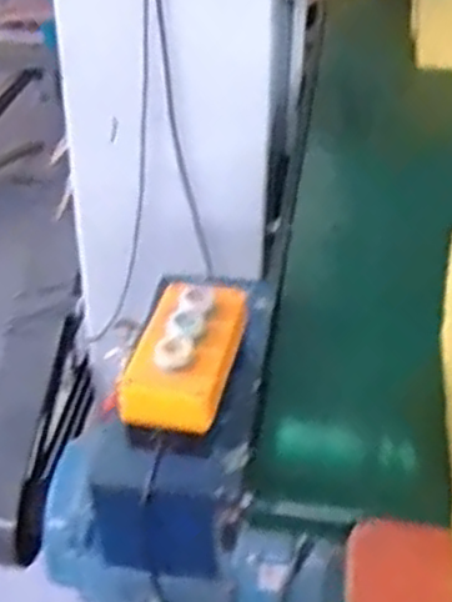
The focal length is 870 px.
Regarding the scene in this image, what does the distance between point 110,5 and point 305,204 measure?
0.457 m

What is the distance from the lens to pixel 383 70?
1.753 m

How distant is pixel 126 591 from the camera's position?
1256 mm

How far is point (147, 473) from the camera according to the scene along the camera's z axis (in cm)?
66.5

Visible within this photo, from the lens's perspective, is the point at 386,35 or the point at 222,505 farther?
the point at 386,35

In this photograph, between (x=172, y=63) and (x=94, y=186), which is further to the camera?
(x=94, y=186)

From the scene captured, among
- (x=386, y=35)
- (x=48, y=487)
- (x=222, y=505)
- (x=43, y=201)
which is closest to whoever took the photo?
(x=222, y=505)

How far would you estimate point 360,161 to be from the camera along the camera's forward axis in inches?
48.61

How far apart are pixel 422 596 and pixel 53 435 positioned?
98.6cm

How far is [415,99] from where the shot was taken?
1775 millimetres

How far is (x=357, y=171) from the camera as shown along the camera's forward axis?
1.209 meters

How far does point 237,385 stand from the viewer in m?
0.746

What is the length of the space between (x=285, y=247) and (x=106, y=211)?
49.3 centimetres

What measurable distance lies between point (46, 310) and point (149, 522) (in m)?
0.886

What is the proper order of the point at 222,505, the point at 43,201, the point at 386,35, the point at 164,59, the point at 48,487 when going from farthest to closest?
the point at 43,201, the point at 386,35, the point at 48,487, the point at 164,59, the point at 222,505

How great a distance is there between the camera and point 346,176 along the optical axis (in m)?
1.180

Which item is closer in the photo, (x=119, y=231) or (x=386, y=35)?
(x=119, y=231)

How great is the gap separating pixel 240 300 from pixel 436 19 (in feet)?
3.112

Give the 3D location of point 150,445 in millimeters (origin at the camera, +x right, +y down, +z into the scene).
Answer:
(-60, 114, 683)

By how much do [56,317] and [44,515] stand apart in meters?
0.358

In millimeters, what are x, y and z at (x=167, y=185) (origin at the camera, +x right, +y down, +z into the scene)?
(-87, -171, 1311)

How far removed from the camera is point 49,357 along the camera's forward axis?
151.2 centimetres

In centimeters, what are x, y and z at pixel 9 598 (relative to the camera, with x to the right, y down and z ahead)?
(-38.6, 53.0, 151.0)
